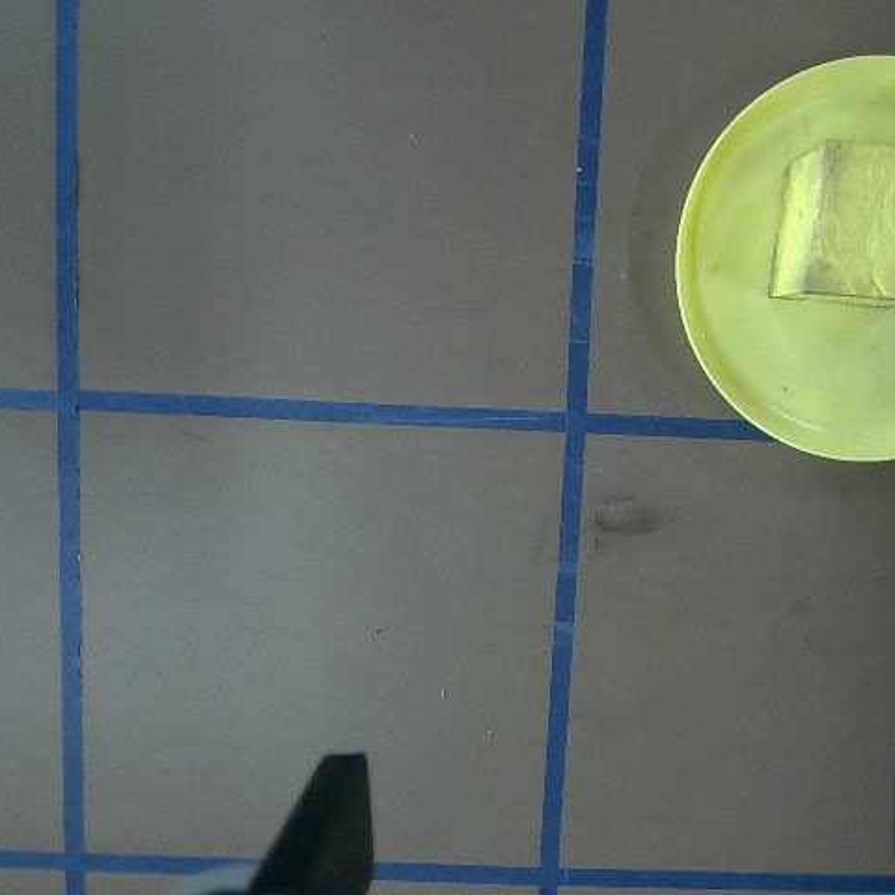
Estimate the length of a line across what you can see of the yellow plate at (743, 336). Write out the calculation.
Physical size ≈ 18.6 cm
Opposite edges: (872, 56), (872, 461)
Size in the image = 461 - 56 = 405 px
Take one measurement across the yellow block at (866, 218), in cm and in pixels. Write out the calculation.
Physical size ≈ 6.3 cm
Opposite edges: (858, 301), (873, 146)
Size in the image = sqrt((873 - 858)^2 + (301 - 146)^2) = 156 px
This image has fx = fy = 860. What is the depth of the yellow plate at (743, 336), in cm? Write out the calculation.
Distance = focal length * physical size / size in the image = 860 * 18.6 / 405 = 39.5 cm
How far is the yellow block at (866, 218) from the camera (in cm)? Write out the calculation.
Distance = focal length * physical size / size in the image = 860 * 6.3 / 156 = 34.7 cm
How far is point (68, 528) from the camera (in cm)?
41.9
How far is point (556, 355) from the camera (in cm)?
41.8
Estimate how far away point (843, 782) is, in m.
0.451
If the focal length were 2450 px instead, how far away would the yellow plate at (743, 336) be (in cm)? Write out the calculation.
Distance = focal length * physical size / size in the image = 2450 * 18.6 / 405 = 112.5 cm
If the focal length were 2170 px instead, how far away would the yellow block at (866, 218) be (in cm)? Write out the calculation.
Distance = focal length * physical size / size in the image = 2170 * 6.3 / 156 = 87.6 cm
